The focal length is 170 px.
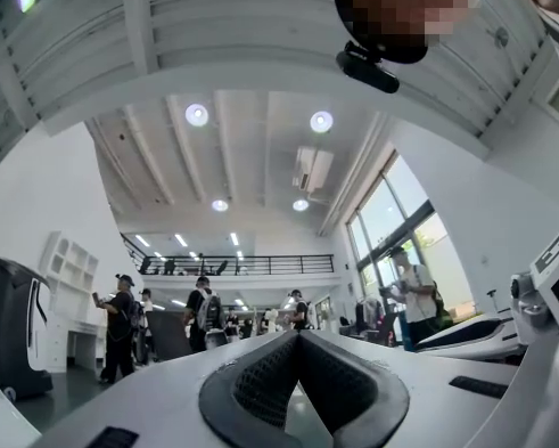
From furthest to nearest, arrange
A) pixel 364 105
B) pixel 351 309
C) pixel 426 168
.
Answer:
pixel 351 309
pixel 426 168
pixel 364 105

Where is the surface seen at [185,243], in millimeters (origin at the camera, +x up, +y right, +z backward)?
(-738, -3964, -6768)

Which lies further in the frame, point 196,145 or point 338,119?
point 196,145

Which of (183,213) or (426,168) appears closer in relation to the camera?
(426,168)

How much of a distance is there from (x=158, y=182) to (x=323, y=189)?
6.170m

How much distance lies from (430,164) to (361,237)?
3.345m

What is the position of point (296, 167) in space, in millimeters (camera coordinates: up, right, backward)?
(1740, 503, -5164)

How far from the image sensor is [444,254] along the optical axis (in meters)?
2.380

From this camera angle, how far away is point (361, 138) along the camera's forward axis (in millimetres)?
4398

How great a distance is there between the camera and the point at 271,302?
22.220 ft

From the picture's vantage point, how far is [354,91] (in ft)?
3.661

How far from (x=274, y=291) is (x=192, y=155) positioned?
557.5cm

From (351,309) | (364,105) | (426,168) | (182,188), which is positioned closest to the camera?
(364,105)

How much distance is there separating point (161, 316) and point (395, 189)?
193.69 inches

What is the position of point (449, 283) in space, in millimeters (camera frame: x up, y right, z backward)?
(-992, 3076, -2173)

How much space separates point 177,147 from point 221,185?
2.106 m

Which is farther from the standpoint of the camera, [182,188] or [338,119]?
[182,188]

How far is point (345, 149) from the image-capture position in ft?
16.244

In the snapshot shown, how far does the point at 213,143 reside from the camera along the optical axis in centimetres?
525.6

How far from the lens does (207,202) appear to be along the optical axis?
7.184 metres

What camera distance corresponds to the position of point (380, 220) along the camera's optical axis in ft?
14.314

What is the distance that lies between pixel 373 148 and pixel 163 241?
8.252 m

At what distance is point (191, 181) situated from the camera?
6.381 metres
